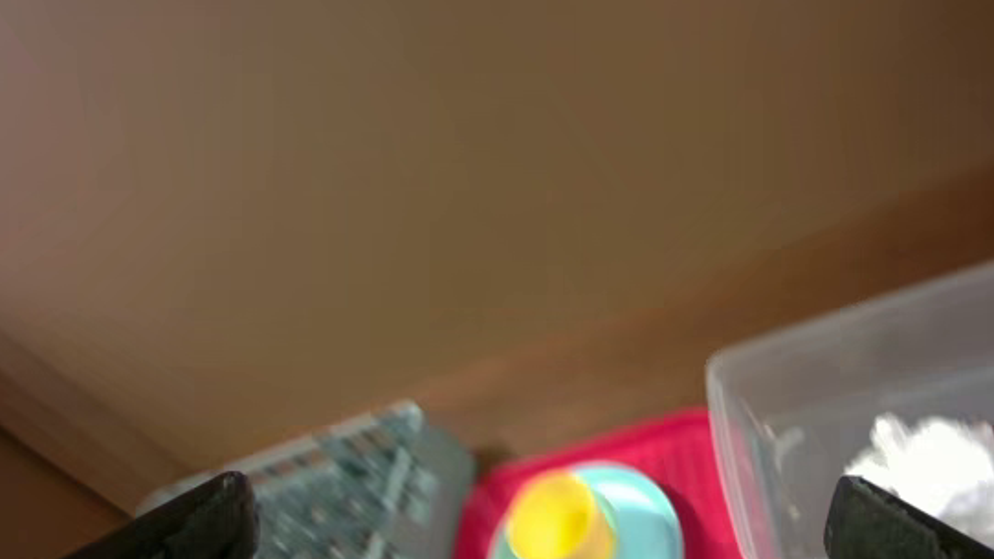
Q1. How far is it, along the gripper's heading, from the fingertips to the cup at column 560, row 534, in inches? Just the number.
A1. 10

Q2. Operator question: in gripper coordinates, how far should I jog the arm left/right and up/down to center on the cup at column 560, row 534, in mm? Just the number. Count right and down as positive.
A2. +13, +286

